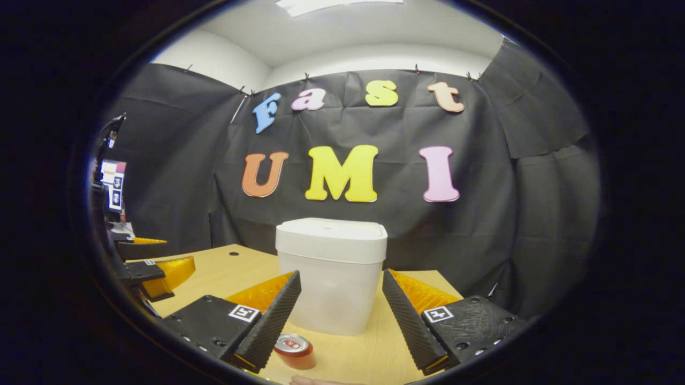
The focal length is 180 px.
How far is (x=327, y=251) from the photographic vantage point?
0.256 metres

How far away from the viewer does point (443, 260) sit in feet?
2.116

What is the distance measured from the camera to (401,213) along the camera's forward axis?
2.326ft

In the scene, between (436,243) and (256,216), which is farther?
(256,216)

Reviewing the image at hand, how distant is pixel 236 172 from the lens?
92.4 cm

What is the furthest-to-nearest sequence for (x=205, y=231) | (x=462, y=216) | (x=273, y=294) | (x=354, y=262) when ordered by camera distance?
(x=205, y=231) > (x=462, y=216) > (x=354, y=262) > (x=273, y=294)

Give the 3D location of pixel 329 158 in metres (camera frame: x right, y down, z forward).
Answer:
(-0.073, -0.225, 0.826)

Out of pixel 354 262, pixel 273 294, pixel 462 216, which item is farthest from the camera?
pixel 462 216

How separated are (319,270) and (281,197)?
2.230ft

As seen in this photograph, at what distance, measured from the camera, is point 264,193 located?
2.862ft

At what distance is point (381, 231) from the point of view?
30.5cm

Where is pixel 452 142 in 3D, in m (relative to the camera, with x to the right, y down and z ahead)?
(0.518, -0.305, 0.656)

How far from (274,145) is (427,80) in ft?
3.577

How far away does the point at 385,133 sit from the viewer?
780mm

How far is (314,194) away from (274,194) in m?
0.230

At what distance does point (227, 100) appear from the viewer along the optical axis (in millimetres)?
886

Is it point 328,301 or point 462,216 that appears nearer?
point 328,301

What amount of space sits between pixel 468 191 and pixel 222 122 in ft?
5.321

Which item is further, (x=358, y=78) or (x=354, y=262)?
(x=358, y=78)

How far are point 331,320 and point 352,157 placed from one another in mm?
739

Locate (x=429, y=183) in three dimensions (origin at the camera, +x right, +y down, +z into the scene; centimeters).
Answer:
(37.3, -7.3, 67.7)

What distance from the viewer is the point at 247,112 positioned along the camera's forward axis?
3.304 ft

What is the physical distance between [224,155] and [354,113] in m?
0.919
